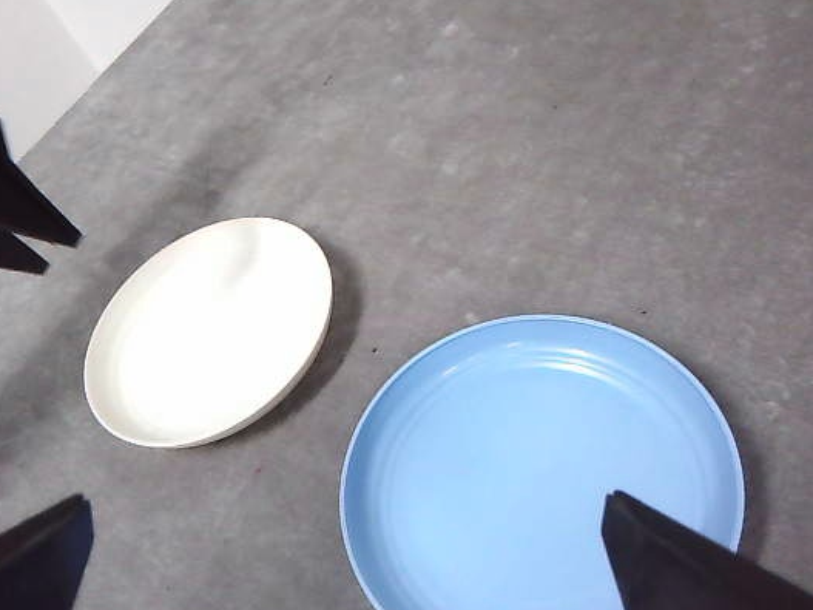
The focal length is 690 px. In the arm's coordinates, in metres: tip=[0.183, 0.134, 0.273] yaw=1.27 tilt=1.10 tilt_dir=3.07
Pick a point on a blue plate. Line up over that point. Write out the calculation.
Blue plate: at (536, 490)
Going straight down, the gripper lands: below the picture
Error right in the picture ≈ 0.006 m
Error up in the picture ≈ 0.120 m
Picture right, in the arm's axes = (cos(yaw), sin(yaw)) = (cos(1.27), sin(1.27)) = (0.296, 0.955)
Picture up, in the arm's axes = (-sin(yaw), cos(yaw)) = (-0.955, 0.296)
Move = error right · picture right + error up · picture up = 0.006 · (0.296, 0.955) + 0.120 · (-0.955, 0.296) = (-0.113, 0.041) m
Target = tip + move = (0.183, 0.134) + (-0.113, 0.041) = (0.070, 0.175) m
Length of the move = √((-0.113)² + 0.041²) = 0.120 m
Lined up to begin with (within 0.02 m)? 0.120 ≥ 0.02, so no
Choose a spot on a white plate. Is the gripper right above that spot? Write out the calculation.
White plate: at (207, 331)
Going straight down, the gripper lands: below the picture
Error right in the picture ≈ -0.211 m
Error up in the picture ≈ 0.286 m
Picture right, in the arm's axes = (cos(yaw), sin(yaw)) = (cos(1.27), sin(1.27)) = (0.296, 0.955)
Picture up, in the arm's axes = (-sin(yaw), cos(yaw)) = (-0.955, 0.296)
Move = error right · picture right + error up · picture up = -0.211 · (0.296, 0.955) + 0.286 · (-0.955, 0.296) = (-0.336, -0.117) m
Target = tip + move = (0.183, 0.134) + (-0.336, -0.117) = (-0.153, 0.017) m
Length of the move = √((-0.336)² + (-0.117)²) = 0.356 m
Lined up (within 0.02 m)? 0.356 ≥ 0.02, so no
